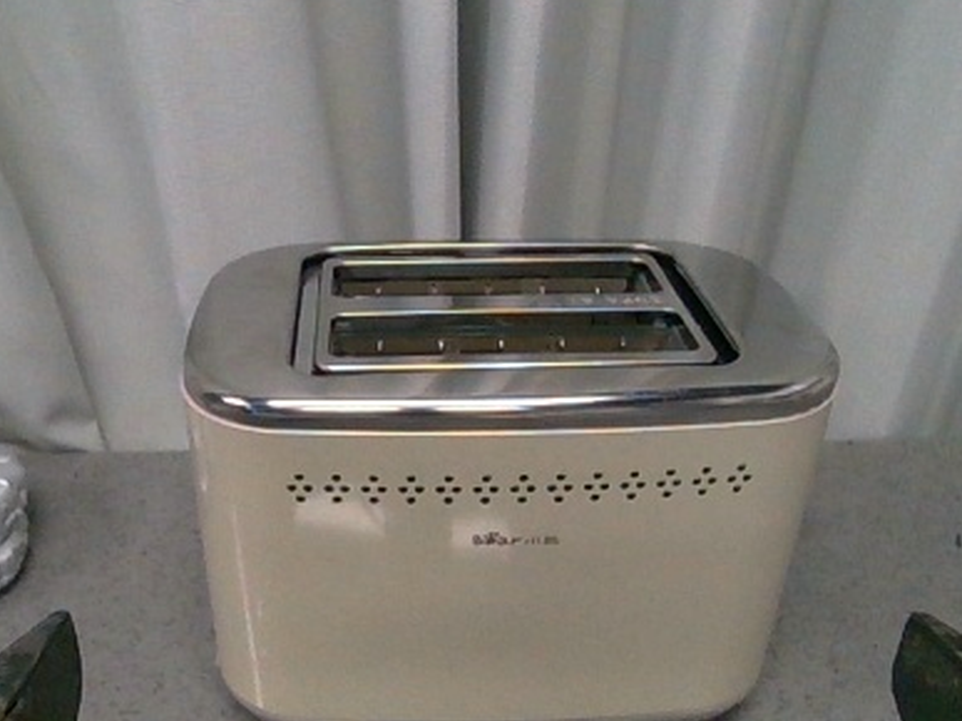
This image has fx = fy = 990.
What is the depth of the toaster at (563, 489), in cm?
37.6
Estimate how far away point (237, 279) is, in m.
0.427
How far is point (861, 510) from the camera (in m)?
0.588
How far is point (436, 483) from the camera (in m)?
0.353
